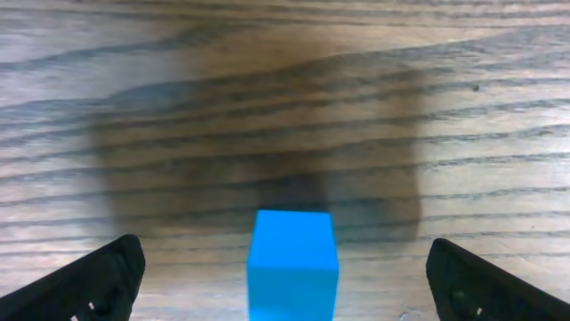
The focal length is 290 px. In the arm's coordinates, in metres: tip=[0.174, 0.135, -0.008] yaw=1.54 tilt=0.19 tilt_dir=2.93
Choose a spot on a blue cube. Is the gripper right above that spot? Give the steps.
Blue cube: pixel (292, 259)
Where the gripper would land: (286, 250)
Offset right in the image ≈ 0.003 m
Offset up in the image ≈ 0.008 m, ignoring height (the point only appears below the landing spot because of the viewpoint)
Image right, in the arm's axes = (cos(yaw), sin(yaw)) = (cos(1.54), sin(1.54)) = (0.031, 1.000)
Image up, in the arm's axes = (-sin(yaw), cos(yaw)) = (-1.000, 0.031)
Move = offset right · image right + offset up · image up = 0.003 · (0.031, 1.000) + 0.008 · (-1.000, 0.031) = (-0.008, 0.003) m
New position = tip + move = (0.174, 0.135) + (-0.008, 0.003) = (0.166, 0.138) m
Distance to move = √((-0.008)² + 0.003²) = 0.009 m
Lined up (within 0.02 m)? 0.009 < 0.02, so yes
